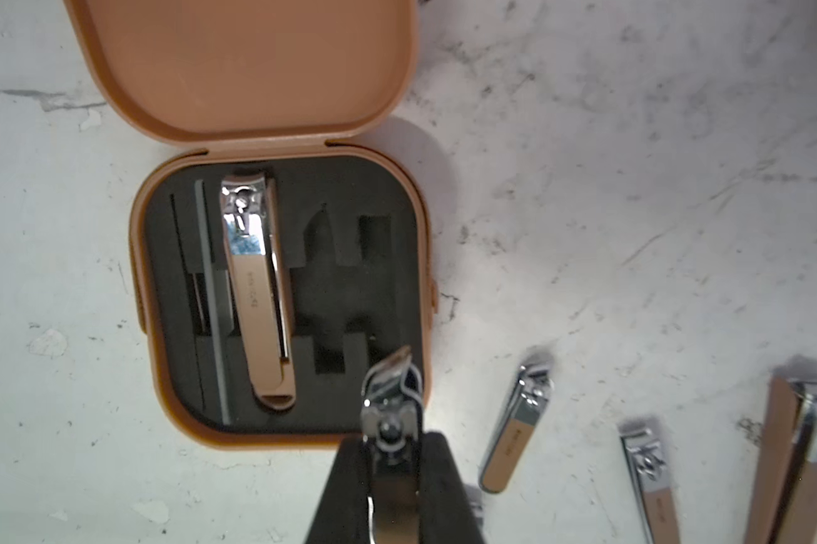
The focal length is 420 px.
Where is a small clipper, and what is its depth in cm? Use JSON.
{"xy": [811, 424], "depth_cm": 15.1}
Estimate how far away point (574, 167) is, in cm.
15.7
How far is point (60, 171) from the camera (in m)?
0.171
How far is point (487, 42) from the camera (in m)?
0.152
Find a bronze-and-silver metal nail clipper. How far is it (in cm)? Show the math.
Location: (531, 391)
Endpoints: (491, 492), (546, 352)
Size in pixels = sqrt((546 - 491)^2 + (492 - 352)^2) = 150 px
Physical size: about 5.9 cm
Depth = focal length * physical size / size in pixels = 420 * 5.9 / 150 = 16.5 cm
